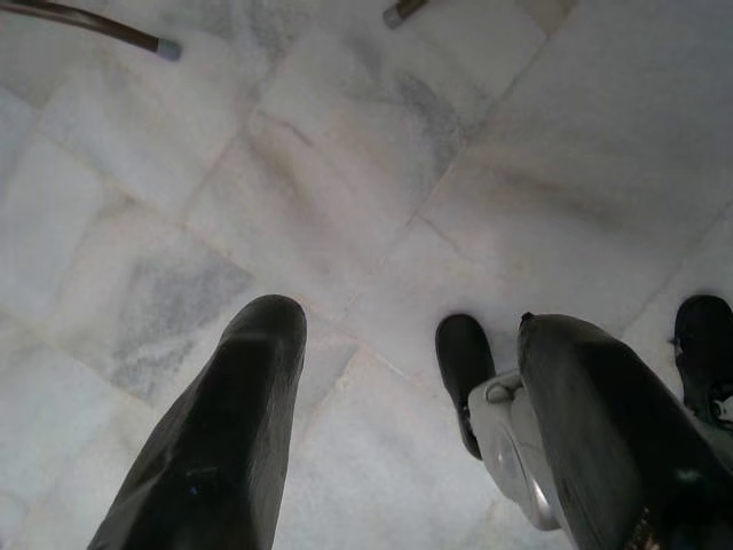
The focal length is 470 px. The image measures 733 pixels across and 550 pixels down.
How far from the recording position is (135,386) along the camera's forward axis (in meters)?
0.690

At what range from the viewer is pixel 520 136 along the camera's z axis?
631 mm

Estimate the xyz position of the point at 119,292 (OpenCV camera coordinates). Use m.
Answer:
(-0.375, 0.028, 0.692)

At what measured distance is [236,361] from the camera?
7.1 cm

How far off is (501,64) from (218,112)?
405mm

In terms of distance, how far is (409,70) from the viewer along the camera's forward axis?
646mm

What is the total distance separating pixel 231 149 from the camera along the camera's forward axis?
672 mm

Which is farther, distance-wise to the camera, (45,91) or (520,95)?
(45,91)

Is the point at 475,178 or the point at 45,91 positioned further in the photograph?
the point at 45,91

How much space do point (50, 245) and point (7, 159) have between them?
14.8 centimetres

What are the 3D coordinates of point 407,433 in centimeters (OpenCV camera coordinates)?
(5.1, 22.4, 64.9)

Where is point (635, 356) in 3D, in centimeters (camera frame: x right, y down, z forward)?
(4.3, 1.3, 7.5)

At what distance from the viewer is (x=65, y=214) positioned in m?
0.698

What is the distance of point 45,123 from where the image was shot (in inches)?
27.52

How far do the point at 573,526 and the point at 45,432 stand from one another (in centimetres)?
84.5

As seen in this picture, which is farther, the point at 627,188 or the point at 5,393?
the point at 5,393

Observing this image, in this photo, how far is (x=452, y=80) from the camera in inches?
25.18

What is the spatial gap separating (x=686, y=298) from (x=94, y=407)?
2.812 feet

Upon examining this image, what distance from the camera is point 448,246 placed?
2.106ft

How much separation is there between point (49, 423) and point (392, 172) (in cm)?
63.9

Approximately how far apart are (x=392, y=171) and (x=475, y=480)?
445 millimetres
